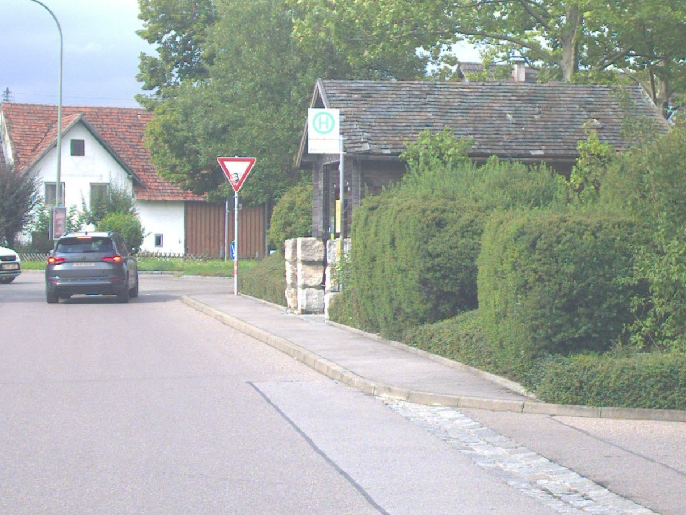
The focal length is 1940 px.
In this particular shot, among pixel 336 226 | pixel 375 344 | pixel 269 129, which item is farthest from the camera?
pixel 269 129

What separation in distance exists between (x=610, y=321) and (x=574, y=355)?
0.42 metres

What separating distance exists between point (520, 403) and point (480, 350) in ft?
11.1

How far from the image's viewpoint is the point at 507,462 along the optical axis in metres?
13.3

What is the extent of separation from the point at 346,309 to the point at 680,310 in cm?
1367

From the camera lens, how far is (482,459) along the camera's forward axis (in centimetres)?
1322

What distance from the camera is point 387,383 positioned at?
61.2 feet

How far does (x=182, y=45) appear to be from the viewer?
60606 mm

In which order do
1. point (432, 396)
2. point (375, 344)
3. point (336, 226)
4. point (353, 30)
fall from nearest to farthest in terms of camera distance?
1. point (432, 396)
2. point (375, 344)
3. point (336, 226)
4. point (353, 30)

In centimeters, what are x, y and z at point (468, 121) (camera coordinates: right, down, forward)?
(199, -214, 3066)

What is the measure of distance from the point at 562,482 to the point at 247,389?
292 inches

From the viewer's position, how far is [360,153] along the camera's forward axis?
94.3ft

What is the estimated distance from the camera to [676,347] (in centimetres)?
1647

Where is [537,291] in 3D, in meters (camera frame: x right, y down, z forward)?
(1.67, 0.29, 16.75)

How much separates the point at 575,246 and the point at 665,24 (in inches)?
814

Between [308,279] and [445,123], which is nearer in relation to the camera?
[445,123]

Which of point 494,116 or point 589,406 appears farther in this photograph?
point 494,116

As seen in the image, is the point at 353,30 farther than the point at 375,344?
Yes

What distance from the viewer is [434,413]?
16.8m

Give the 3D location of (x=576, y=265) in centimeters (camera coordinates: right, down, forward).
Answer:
(198, 7, 1648)

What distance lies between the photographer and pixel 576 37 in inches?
1503

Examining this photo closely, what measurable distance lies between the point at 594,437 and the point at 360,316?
45.0 ft

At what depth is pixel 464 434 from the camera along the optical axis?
1503 cm
